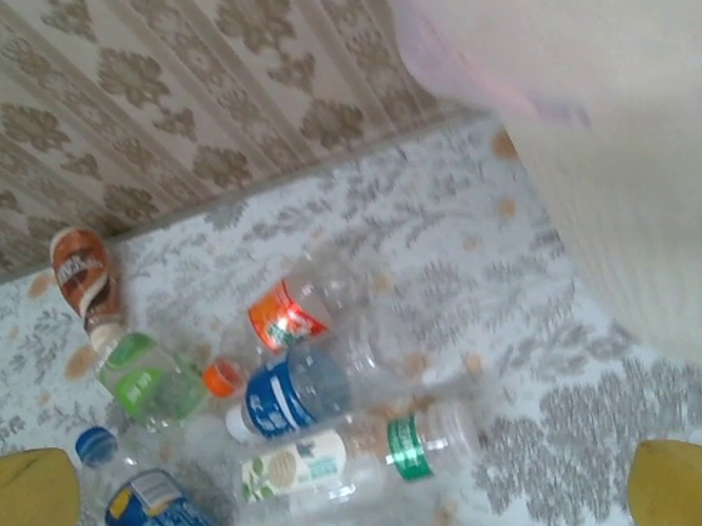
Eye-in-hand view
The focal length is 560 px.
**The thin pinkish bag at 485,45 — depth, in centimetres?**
16.3 centimetres.

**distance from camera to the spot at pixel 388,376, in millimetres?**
414 millimetres.

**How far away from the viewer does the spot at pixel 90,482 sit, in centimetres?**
47.9 centimetres.

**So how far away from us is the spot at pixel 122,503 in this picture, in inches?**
15.8 inches.

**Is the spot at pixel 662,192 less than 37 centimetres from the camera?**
Yes.

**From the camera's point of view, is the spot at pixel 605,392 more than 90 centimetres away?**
No.

